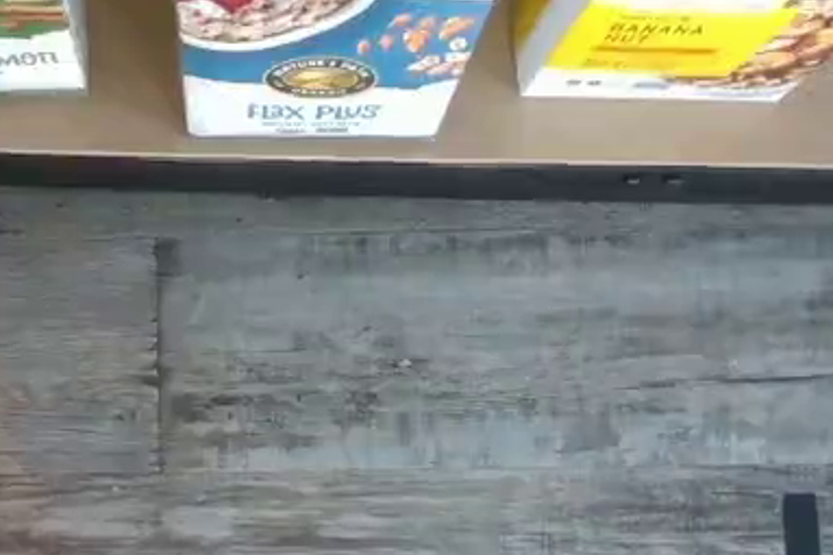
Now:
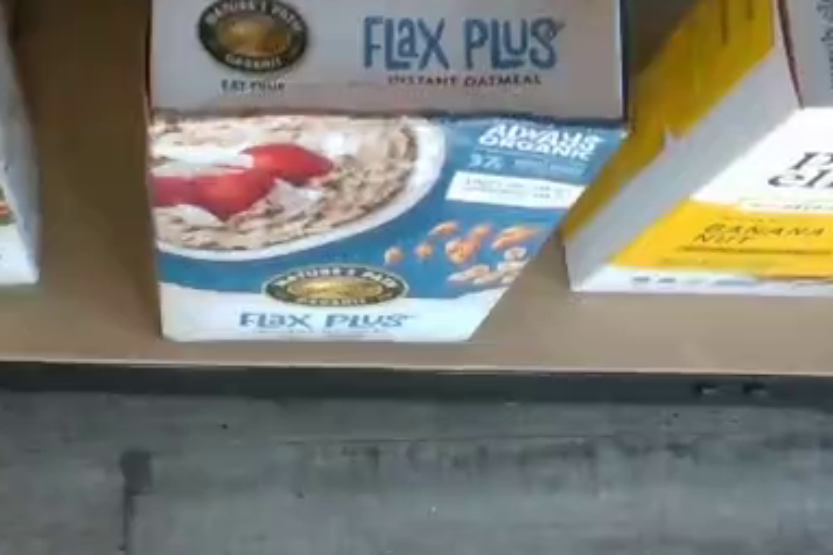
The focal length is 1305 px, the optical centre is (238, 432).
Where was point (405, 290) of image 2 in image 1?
[376, 80]
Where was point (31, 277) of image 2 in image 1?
[81, 83]
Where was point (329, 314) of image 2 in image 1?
[318, 105]
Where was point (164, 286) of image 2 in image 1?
[187, 79]
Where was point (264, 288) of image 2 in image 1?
[265, 78]
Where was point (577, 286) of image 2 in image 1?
[525, 90]
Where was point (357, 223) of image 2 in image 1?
[333, 16]
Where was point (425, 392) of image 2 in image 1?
[404, 190]
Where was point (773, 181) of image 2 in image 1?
out of view
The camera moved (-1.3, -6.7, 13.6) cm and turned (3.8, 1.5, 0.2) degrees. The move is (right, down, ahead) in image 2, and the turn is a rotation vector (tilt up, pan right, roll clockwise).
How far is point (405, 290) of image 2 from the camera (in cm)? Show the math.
Match in image 1: (376, 80)
Lens distortion: small
Without the rotation = (376, 80) rotated by (-3.8, -1.5, -0.2) degrees = (339, 172)
Shift in y = 172 − 290 = -118 px
Pixels from centre = 172 − 432 = -260 px
Depth = (focal length × move down − pixels from centre × move ahead) / shift = (1305 × (-6.7) − (-260) × 13.6) / (-118) = (-8743.5 − (-3536)) / (-118) = -5207.5 / (-118) = 44.1 cm
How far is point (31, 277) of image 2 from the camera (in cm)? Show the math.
Match in image 1: (81, 83)
Lens distortion: small
Without the rotation = (81, 83) rotated by (-3.8, -1.5, -0.2) degrees = (48, 174)
Shift in y = 174 − 277 = -103 px
Pixels from centre = 174 − 432 = -258 px
Depth = (focal length × move down − pixels from centre × move ahead) / shift = (1305 × (-6.7) − (-258) × 13.6) / (-103) = (-8743.5 − (-3508.8)) / (-103) = -5234.7 / (-103) = 50.8 cm
